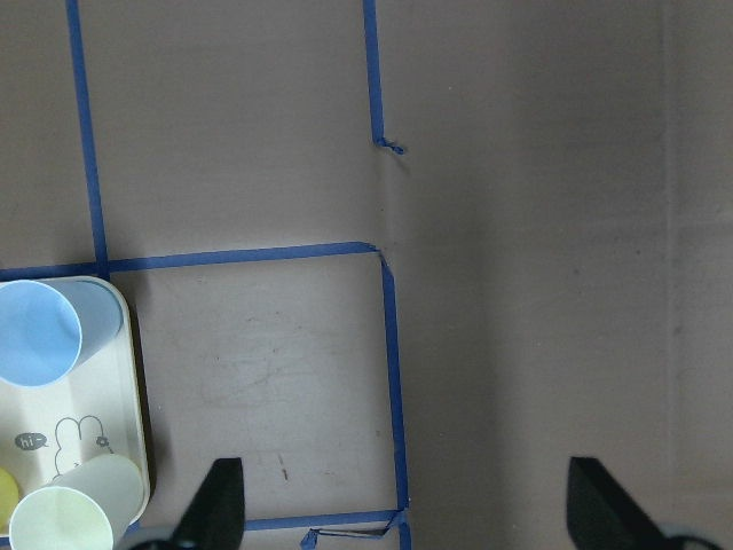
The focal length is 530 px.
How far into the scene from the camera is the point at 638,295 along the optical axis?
45.3 centimetres

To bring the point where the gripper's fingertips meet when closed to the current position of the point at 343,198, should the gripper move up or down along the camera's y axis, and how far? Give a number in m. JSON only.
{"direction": "up", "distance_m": 0.123}

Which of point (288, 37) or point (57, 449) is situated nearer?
point (288, 37)

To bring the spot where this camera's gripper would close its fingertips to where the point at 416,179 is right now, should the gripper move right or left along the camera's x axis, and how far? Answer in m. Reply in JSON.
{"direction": "right", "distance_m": 0.027}

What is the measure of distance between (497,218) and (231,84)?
0.807 feet

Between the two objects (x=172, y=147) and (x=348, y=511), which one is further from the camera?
(x=348, y=511)

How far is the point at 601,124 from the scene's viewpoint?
0.439 m

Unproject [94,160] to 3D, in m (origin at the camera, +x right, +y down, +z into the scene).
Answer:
(-0.229, -0.097, 0.441)

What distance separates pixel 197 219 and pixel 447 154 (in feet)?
0.708

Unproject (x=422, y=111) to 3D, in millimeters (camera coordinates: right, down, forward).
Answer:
(43, -136, 437)

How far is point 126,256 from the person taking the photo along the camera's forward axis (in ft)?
1.477

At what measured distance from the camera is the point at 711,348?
45.8 centimetres

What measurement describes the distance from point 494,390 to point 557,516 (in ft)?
0.426

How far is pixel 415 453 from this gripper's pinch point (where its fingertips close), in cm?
32.3

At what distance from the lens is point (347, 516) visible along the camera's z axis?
18.57 inches

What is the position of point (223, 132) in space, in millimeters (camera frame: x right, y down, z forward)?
(-120, -120, 439)

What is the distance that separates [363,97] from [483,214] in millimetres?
139

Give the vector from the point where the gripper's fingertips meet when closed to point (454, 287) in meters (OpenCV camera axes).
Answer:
(0.060, -0.049, 0.292)

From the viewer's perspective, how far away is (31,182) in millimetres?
443

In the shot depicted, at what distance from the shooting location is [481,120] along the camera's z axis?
17.26 inches

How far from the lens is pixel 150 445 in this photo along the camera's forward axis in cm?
46.8

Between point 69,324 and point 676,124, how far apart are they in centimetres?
53.8

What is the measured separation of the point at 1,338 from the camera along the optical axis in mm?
394

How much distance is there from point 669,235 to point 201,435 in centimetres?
43.8
